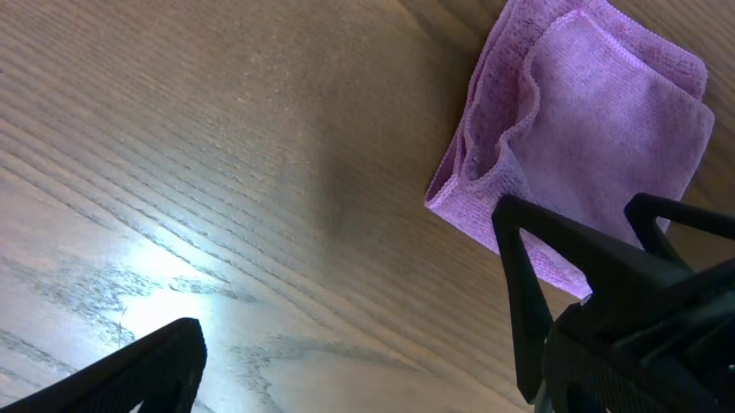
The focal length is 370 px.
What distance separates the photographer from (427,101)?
0.725 ft

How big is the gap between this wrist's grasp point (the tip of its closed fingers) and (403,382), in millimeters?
155

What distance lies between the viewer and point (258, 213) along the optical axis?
208 millimetres

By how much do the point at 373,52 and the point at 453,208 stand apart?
0.100 meters

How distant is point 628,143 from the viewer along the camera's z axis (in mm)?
224

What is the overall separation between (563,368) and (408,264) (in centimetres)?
14.1

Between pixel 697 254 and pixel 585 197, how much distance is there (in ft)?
0.389

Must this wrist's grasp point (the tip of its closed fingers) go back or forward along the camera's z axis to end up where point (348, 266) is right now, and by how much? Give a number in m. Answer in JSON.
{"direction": "forward", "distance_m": 0.124}

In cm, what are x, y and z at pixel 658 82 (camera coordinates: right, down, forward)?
(16.8, -7.3, 21.5)

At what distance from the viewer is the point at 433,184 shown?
0.719ft

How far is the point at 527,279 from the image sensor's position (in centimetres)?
14.8

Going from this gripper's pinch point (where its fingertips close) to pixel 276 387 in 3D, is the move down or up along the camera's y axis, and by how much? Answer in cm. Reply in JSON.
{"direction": "down", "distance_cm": 7.1}

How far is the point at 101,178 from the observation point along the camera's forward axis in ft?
0.631

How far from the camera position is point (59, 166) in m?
0.189

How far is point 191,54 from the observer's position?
196 mm

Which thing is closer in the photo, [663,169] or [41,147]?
[41,147]

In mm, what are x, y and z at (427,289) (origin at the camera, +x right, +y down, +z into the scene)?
(35, 50, 229)

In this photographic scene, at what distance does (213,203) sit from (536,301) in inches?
6.55

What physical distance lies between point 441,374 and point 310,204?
0.134 m

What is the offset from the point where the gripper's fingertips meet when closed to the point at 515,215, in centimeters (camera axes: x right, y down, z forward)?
(6.1, -3.0, 6.1)

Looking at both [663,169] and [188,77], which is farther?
[663,169]

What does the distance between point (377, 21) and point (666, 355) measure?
0.658 ft

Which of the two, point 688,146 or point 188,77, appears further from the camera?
point 688,146

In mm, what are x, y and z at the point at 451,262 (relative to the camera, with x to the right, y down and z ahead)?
(50, 34, 230)

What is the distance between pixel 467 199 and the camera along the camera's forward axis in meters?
0.194
